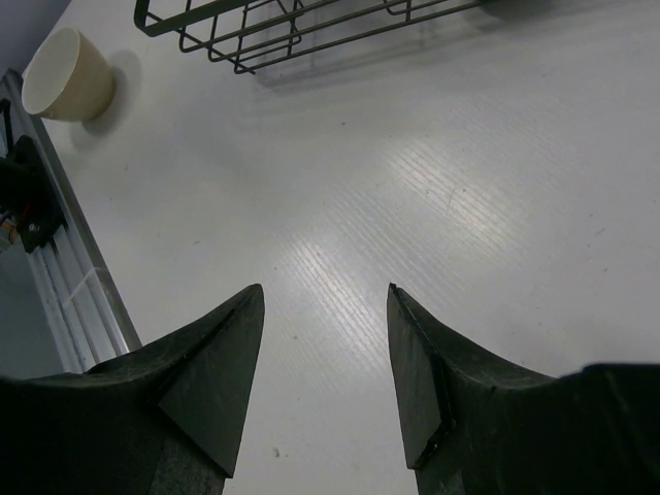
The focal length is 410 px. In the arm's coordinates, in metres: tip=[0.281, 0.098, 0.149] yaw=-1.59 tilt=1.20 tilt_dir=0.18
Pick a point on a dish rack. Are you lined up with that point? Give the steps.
Dish rack: at (296, 31)
Going straight down, the gripper lands at: (428, 324)
Offset right in the image ~ -0.100 m
Offset up in the image ~ 0.264 m
Image right, in the arm's axes = (cos(yaw), sin(yaw)) = (cos(-1.59), sin(-1.59)) = (-0.019, -1.000)
Image up, in the arm's axes = (-sin(yaw), cos(yaw)) = (1.000, -0.019)
Move = offset right * image right + offset up * image up = -0.100 * (-0.019, -1.000) + 0.264 * (1.000, -0.019) = (0.266, 0.095) m
Goal = tip + move = (0.281, 0.098) + (0.266, 0.095) = (0.547, 0.193) m
Distance to move = sqrt(0.266**2 + 0.095**2) = 0.282 m
Lined up (within 0.02 m)? 0.282 >= 0.02, so no
